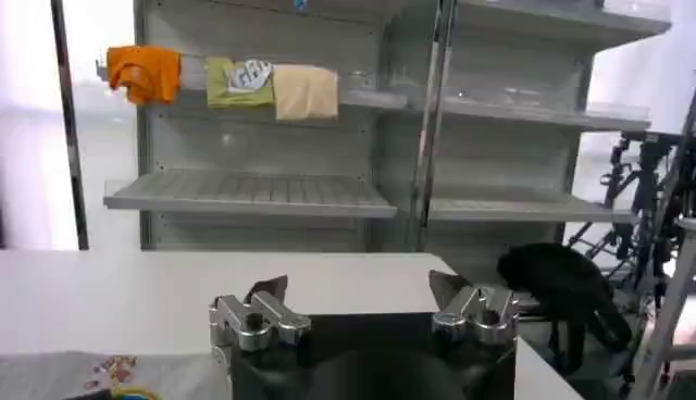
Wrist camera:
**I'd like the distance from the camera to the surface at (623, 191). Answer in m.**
1.70

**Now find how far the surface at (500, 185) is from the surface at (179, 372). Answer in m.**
1.62

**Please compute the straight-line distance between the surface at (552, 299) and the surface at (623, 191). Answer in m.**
0.82

